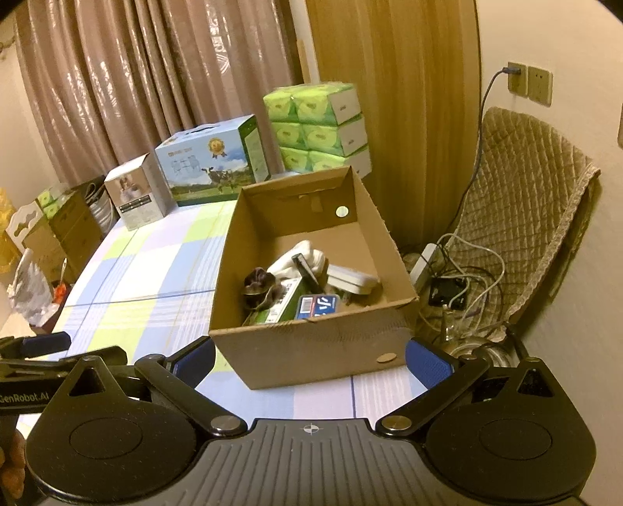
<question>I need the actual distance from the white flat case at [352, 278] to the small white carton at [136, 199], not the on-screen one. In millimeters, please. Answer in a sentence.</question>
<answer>The real-world distance between the white flat case at [352, 278] and the small white carton at [136, 199] is approximately 672mm.</answer>
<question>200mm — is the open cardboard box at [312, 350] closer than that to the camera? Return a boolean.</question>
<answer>False</answer>
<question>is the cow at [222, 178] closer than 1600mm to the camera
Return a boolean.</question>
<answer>True</answer>
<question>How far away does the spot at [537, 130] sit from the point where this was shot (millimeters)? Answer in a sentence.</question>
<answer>From where the picture was taken, the spot at [537, 130] is about 450mm away.</answer>
